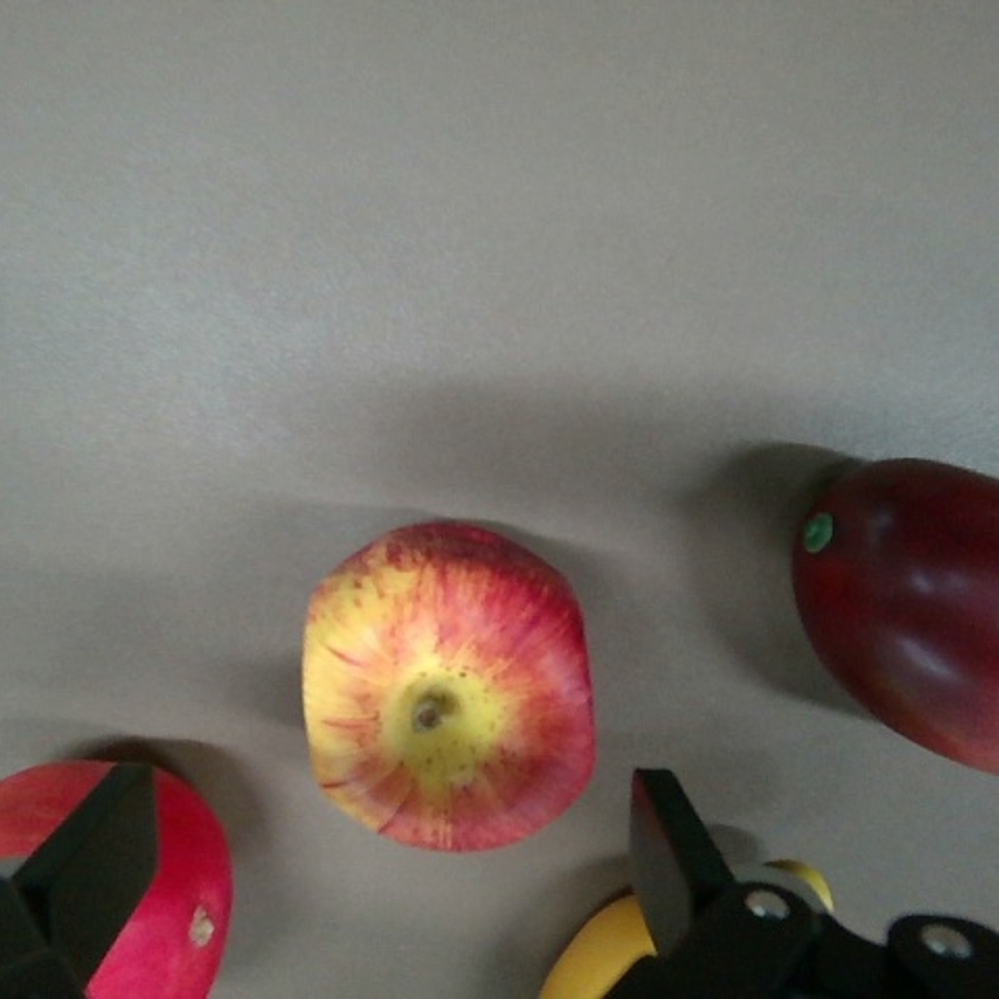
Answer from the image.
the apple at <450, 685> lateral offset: 0.01 meters to the right
